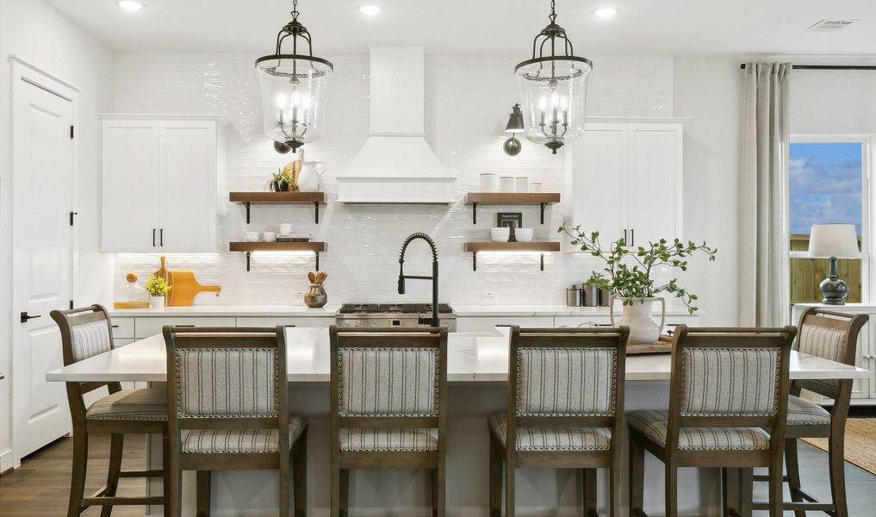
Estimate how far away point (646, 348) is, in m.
2.684
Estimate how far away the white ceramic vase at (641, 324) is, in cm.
277.3
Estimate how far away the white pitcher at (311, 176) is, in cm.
502.7
